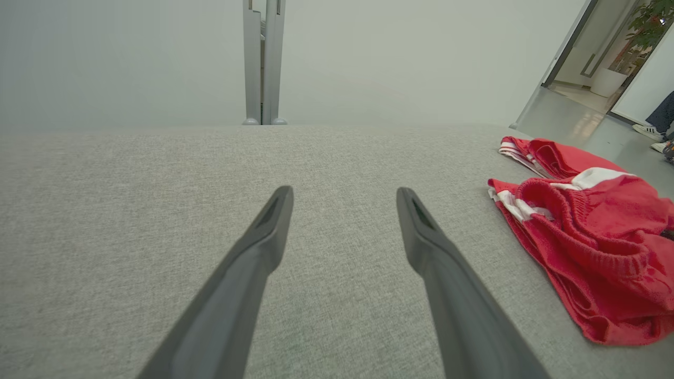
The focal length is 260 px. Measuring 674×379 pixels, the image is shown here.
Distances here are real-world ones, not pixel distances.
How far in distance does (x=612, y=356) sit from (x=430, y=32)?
710mm

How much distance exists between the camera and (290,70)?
590mm

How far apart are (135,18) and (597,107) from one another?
4.710m

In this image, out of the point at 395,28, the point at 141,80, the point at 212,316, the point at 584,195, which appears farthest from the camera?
the point at 395,28

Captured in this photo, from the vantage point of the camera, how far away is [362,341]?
138mm

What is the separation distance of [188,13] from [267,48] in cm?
15.4

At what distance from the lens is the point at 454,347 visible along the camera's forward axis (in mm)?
57

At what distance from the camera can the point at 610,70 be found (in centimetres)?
324.4

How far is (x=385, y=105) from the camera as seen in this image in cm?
74.3

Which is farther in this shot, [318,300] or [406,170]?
[406,170]

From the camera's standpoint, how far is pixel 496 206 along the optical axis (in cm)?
26.5

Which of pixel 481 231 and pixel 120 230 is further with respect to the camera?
pixel 481 231

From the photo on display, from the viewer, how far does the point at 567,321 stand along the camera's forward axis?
0.571 feet

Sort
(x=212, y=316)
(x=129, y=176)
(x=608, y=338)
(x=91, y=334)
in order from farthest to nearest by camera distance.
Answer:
(x=129, y=176)
(x=608, y=338)
(x=91, y=334)
(x=212, y=316)

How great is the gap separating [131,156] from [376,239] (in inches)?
9.17

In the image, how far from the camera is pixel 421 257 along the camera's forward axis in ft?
0.257

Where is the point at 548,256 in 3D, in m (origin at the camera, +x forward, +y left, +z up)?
(0.206, -0.174, -0.064)

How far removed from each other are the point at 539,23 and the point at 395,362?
105.3 centimetres

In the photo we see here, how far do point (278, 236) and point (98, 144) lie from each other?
27.7 cm

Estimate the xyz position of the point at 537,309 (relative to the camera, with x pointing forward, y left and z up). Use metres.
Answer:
(0.176, -0.142, -0.092)

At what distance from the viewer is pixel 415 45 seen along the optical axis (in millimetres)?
664

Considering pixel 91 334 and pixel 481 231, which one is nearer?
pixel 91 334

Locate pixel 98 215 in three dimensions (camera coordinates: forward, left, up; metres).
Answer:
(0.168, 0.164, -0.024)
